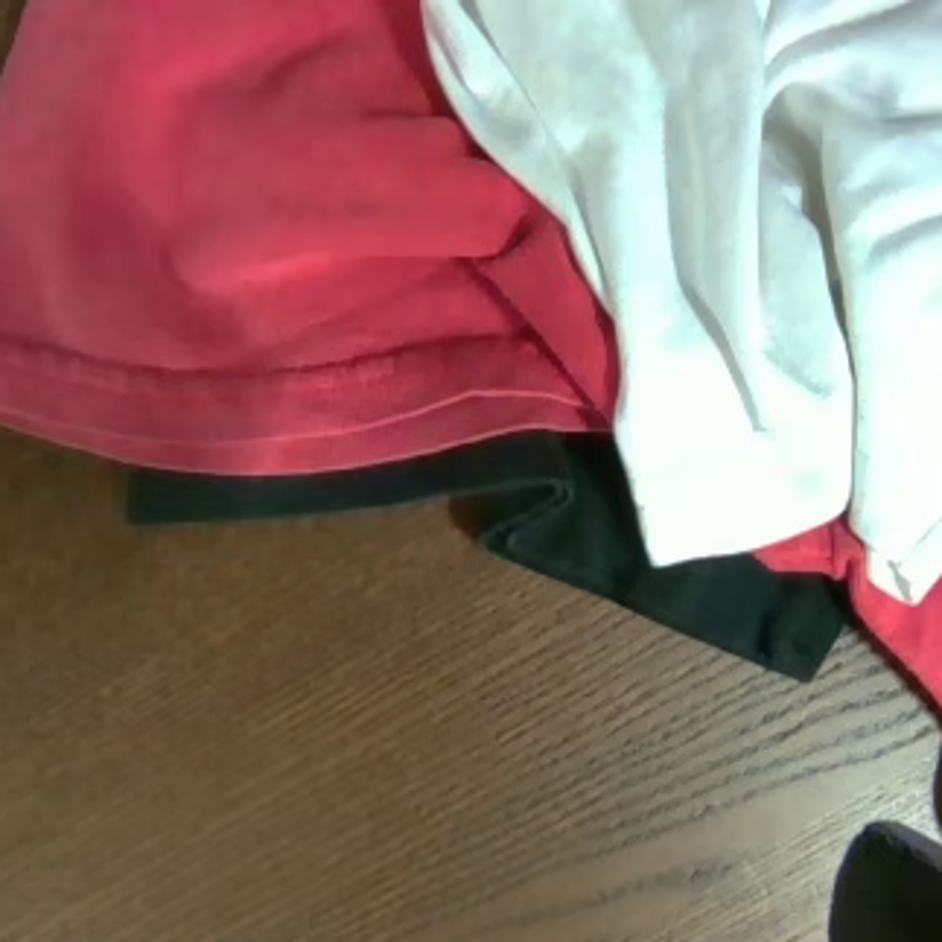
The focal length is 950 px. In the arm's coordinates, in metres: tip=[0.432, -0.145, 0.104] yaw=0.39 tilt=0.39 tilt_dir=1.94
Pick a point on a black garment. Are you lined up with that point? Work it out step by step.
Black garment: pixel (540, 485)
Where the gripper would land: (392, 662)
Gap right in the image ≈ 0.030 m
Gap up in the image ≈ 0.039 m
Image right, in the arm's axes = (cos(yaw), sin(yaw)) = (cos(0.39), sin(0.39)) = (0.925, 0.380)
Image up, in the arm's axes = (-sin(yaw), cos(yaw)) = (-0.380, 0.925)
Move = gap right × image right + gap up × image up = 0.030 × (0.925, 0.380) + 0.039 × (-0.380, 0.925) = (0.013, 0.047) m
Target = tip + move = (0.432, -0.145) + (0.013, 0.047) = (0.445, -0.098) m
Length of the move = √(0.013² + 0.047²) = 0.049 m
Lined up (within 0.02 m)? 0.049 ≥ 0.02, so no
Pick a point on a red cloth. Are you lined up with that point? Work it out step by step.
Red cloth: pixel (258, 290)
Where the gripper would land: (392, 662)
Gap right in the image ≈ -0.028 m
Gap up in the image ≈ 0.080 m
Image right, in the arm's axes = (cos(yaw), sin(yaw)) = (cos(0.39), sin(0.39)) = (0.925, 0.380)
Image up, in the arm's axes = (-sin(yaw), cos(yaw)) = (-0.380, 0.925)
Move = gap right × image right + gap up × image up = -0.028 × (0.925, 0.380) + 0.080 × (-0.380, 0.925) = (-0.056, 0.063) m
Target = tip + move = (0.432, -0.145) + (-0.056, 0.063) = (0.376, -0.082) m
Length of the move = √((-0.056)² + 0.063²) = 0.084 m
Lined up (within 0.02 m)? 0.084 ≥ 0.02, so no
